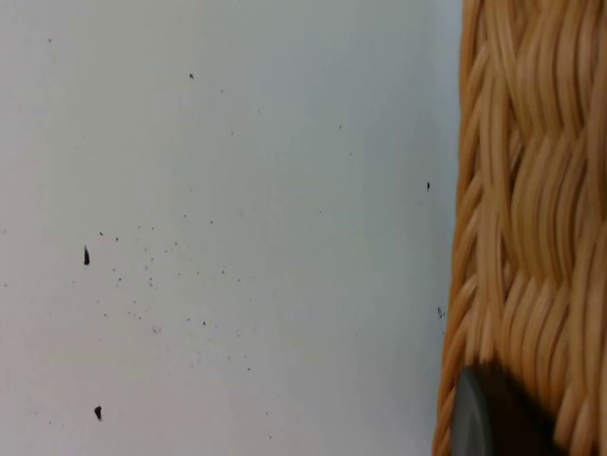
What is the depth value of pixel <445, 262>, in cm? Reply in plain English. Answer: Pixel <445, 262> lies at roughly 28.9 cm from the camera.
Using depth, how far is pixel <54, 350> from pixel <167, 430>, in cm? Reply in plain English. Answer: Measured point to point, pixel <54, 350> and pixel <167, 430> are 5.2 cm apart.
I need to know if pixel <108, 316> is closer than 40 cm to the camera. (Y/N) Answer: Y.
